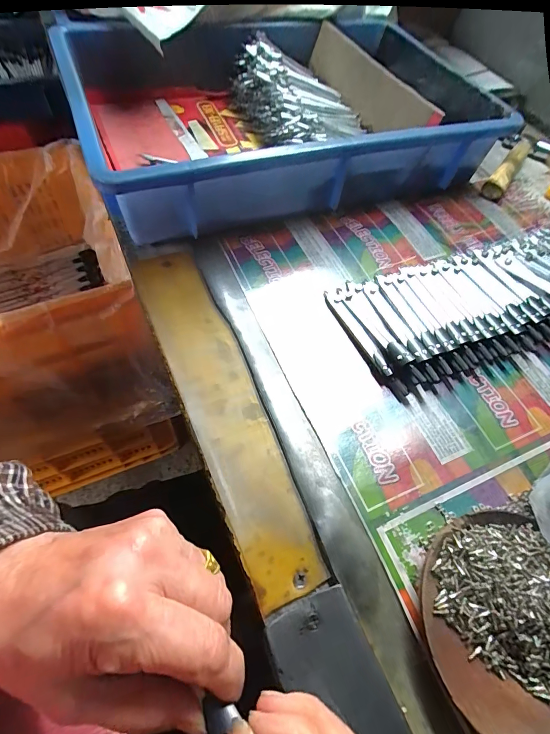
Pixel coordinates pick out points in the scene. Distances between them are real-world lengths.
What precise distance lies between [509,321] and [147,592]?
327 millimetres

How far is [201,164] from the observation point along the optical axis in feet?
0.943

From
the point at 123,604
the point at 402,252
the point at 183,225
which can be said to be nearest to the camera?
the point at 123,604

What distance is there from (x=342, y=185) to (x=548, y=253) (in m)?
0.215

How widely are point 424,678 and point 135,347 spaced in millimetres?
510

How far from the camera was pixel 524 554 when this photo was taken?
0.715 feet

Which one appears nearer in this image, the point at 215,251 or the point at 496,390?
the point at 496,390

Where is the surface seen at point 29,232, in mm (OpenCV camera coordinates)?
(-461, -252, 697)

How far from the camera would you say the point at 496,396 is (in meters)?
0.297

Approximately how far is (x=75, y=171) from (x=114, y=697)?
69.6 cm

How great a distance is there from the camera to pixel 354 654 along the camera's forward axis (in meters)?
0.192

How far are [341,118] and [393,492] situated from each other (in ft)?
1.348

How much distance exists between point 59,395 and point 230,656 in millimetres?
531

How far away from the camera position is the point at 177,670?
0.134m

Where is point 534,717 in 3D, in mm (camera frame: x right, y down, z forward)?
(130, 176, 186)

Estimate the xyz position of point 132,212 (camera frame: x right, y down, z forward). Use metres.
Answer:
(-0.118, -0.127, 0.306)

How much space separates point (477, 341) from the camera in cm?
30.0

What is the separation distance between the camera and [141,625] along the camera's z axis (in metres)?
0.129

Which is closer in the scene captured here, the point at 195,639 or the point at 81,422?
the point at 195,639

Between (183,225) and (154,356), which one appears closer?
(183,225)

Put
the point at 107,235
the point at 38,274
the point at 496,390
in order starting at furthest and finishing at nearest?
1. the point at 38,274
2. the point at 107,235
3. the point at 496,390

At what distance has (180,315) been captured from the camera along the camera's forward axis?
1.004ft

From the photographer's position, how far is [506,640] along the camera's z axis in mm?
202
